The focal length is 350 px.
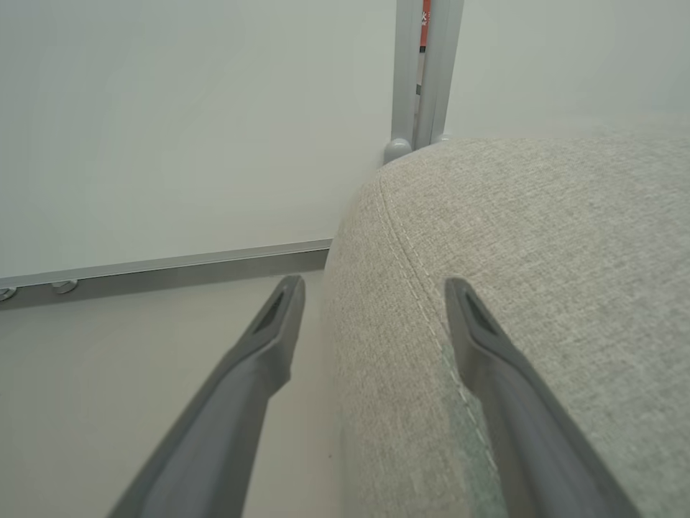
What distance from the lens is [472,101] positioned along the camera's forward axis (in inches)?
19.88

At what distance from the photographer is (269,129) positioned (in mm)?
489

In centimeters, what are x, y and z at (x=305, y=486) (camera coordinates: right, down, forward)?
(-4.0, 22.8, 33.9)

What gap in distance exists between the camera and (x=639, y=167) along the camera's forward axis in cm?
15.1

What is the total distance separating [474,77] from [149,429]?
0.600 metres

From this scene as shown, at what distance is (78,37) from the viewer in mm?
404

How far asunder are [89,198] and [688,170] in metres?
0.617

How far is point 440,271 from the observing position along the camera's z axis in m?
0.138

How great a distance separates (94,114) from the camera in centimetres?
44.9

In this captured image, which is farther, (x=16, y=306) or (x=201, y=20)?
(x=16, y=306)

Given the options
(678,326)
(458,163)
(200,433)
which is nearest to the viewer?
(200,433)

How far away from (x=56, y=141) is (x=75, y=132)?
0.028 m

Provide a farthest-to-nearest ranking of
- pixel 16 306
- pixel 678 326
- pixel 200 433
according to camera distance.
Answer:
pixel 16 306 → pixel 678 326 → pixel 200 433

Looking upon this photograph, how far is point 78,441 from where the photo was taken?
391mm

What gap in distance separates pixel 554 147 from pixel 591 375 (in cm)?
13.3

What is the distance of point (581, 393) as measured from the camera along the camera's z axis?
0.281 feet

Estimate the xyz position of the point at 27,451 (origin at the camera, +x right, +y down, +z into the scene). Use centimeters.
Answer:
(-35.5, 21.4, 38.2)

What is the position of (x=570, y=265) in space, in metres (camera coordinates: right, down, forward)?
(0.076, 0.002, 0.115)

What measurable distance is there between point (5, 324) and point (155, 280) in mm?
219

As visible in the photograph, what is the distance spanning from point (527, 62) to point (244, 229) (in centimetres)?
46.9

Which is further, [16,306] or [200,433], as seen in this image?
[16,306]

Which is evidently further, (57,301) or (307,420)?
(57,301)

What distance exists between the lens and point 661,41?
48.8cm
